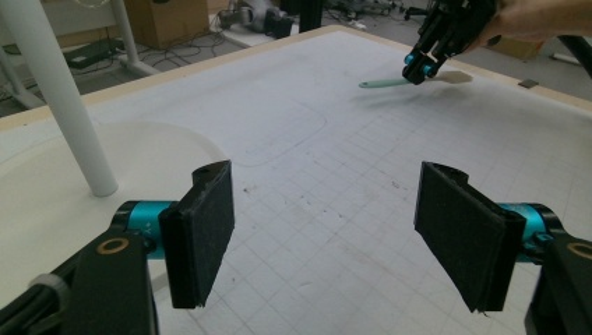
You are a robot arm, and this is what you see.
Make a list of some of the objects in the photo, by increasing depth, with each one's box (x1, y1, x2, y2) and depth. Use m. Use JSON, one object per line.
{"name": "white pole", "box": [0, 0, 117, 197], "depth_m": 0.163}
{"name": "white round base", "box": [0, 123, 226, 307], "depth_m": 0.228}
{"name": "green spatula", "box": [359, 71, 472, 88], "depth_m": 0.522}
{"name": "white pole", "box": [112, 0, 140, 63], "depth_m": 1.641}
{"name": "cardboard box", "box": [124, 0, 209, 49], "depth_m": 2.079}
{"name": "cardboard box", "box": [489, 38, 543, 60], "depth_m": 2.560}

